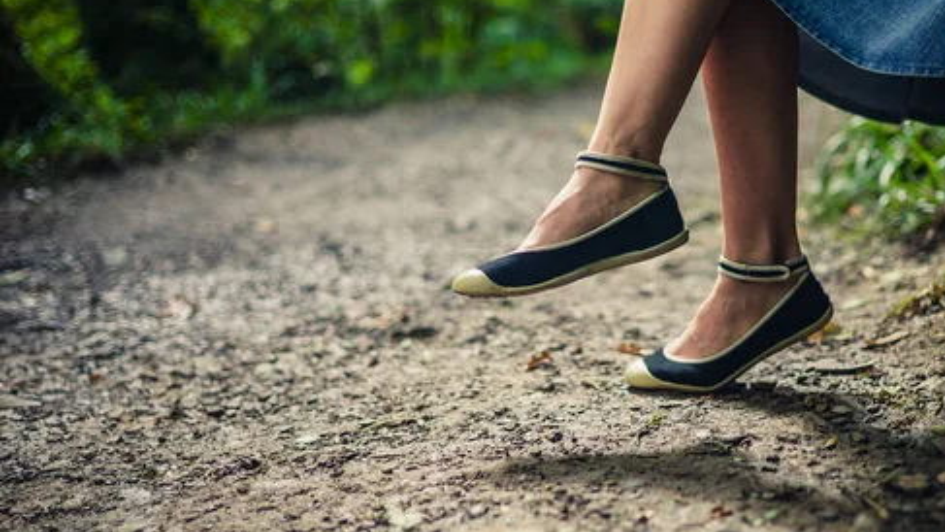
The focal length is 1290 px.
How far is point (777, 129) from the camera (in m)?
1.37
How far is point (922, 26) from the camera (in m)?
1.15
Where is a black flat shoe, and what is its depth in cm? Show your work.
Location: (590, 245)
Edges: (460, 294), (674, 199)
Apparent size = √((674 - 460)² + (294 - 199)²) = 234 px
Actual size ≈ 23.8 cm
Depth = focal length × actual size / apparent size = 1290 × 23.8 / 234 = 131.2 cm
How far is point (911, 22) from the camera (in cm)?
116.0
